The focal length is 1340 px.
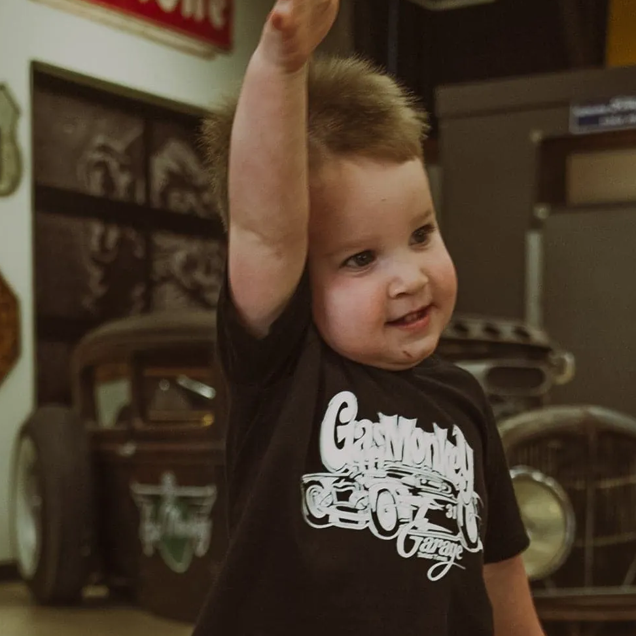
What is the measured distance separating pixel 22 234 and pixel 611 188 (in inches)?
121

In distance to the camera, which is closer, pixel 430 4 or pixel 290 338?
pixel 290 338

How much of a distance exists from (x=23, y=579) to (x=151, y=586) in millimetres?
1113

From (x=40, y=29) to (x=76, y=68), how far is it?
30cm

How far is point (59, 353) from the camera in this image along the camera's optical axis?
24.2ft

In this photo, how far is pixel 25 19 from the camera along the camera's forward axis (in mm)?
7127

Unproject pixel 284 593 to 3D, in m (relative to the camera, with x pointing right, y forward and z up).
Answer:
(-0.03, 1.18, -0.24)

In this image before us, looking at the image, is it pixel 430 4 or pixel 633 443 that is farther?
pixel 430 4

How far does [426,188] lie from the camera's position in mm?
1277

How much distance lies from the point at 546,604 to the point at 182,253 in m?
5.31

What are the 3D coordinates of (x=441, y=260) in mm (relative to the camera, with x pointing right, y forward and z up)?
(117, 1255, 54)

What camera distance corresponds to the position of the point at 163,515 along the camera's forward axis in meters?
5.14

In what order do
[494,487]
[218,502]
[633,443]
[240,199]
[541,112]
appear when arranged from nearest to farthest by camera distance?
1. [240,199]
2. [494,487]
3. [633,443]
4. [218,502]
5. [541,112]

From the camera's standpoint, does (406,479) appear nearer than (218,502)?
Yes

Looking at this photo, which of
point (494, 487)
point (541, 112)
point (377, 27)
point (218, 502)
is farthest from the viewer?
point (377, 27)

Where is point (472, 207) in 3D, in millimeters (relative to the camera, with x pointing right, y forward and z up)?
(804, 6927, 572)

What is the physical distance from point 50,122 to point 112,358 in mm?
2277

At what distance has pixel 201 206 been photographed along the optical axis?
849 centimetres

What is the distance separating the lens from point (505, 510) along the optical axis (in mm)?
1378

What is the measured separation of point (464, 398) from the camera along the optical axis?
1.30 m

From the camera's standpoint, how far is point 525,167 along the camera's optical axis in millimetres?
6790

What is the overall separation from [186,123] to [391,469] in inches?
287

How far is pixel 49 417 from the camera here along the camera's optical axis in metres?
5.73
